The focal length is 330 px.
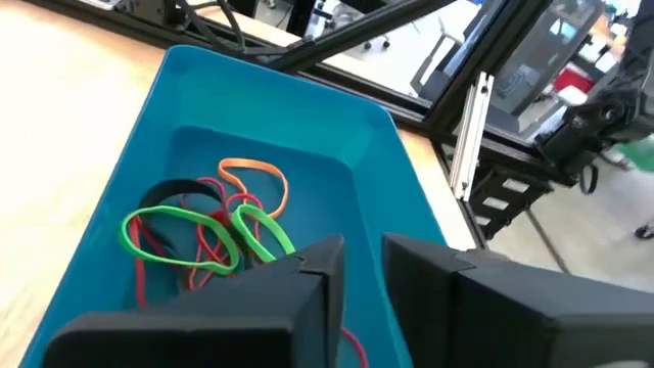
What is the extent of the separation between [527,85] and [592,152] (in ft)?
4.554

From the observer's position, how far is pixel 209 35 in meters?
0.355

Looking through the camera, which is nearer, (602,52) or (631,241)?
(631,241)

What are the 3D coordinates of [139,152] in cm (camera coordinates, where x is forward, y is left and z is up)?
(18.3, 10.6, 1.9)

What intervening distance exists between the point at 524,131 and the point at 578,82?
2.394 m

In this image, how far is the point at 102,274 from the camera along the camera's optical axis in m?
0.147

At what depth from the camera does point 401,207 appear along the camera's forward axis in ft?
0.810

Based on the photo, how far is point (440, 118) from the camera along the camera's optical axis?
17.05 inches

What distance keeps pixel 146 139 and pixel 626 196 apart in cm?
435.0

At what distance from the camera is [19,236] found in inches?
6.87

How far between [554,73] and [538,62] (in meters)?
0.097

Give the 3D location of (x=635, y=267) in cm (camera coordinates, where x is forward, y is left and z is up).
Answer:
(230.2, -214.6, -56.1)

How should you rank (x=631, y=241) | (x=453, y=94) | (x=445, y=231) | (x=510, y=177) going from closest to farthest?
1. (x=445, y=231)
2. (x=453, y=94)
3. (x=510, y=177)
4. (x=631, y=241)

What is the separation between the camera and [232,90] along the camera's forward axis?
10.55 inches

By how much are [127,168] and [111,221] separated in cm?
2.8

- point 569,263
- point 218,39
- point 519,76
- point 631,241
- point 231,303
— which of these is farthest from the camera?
point 631,241

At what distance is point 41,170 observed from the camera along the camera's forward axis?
204 mm

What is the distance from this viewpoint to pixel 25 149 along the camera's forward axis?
0.210 metres

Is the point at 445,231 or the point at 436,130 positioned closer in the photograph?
the point at 445,231

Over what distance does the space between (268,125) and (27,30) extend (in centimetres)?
22.5

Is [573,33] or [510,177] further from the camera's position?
[573,33]

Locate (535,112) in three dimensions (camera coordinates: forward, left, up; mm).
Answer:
(1664, -1046, 378)

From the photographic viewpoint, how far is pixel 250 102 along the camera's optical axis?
278 mm
